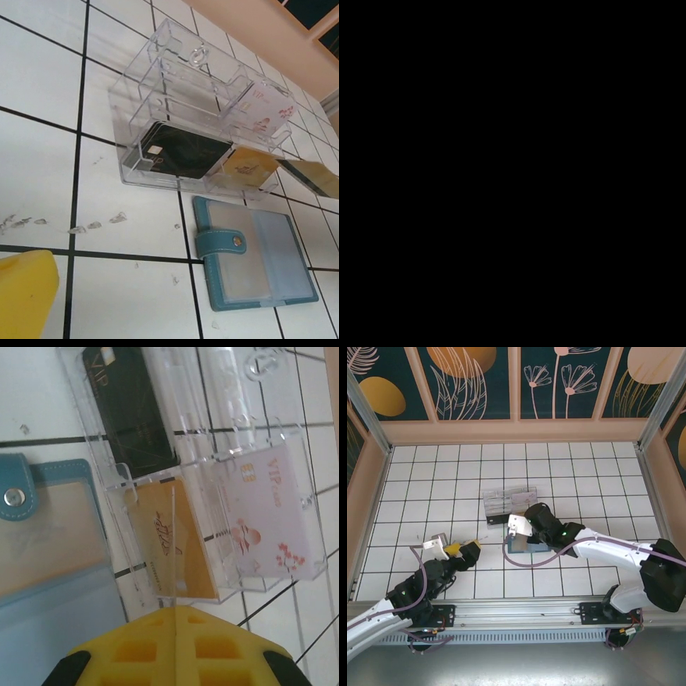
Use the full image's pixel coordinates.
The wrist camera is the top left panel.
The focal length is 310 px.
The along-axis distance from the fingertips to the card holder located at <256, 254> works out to 16.2cm.
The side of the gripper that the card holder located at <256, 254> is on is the right.
